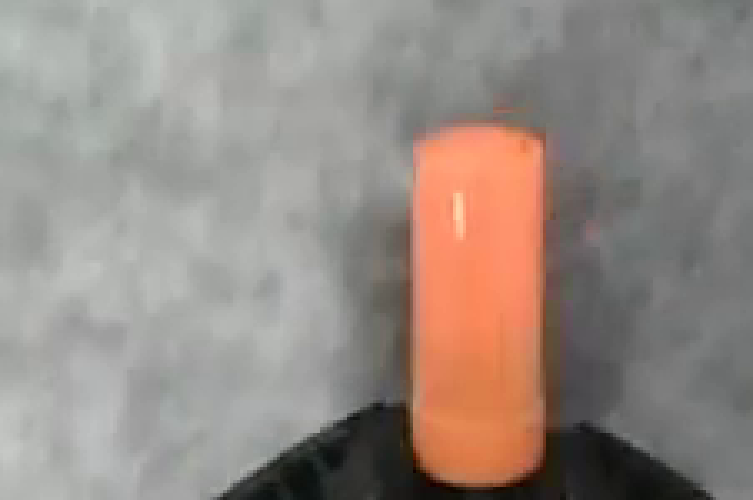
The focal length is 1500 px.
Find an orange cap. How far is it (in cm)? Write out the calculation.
Location: (474, 171)
Endpoints: (478, 125), (478, 485)
Size in the image = 485 - 125 = 360 px
Actual size ≈ 2.7 cm
Depth = focal length * actual size / size in the image = 1500 * 2.7 / 360 = 11.3 cm
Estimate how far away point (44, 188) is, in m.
0.119
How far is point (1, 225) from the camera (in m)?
0.119
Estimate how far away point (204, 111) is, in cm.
11.7
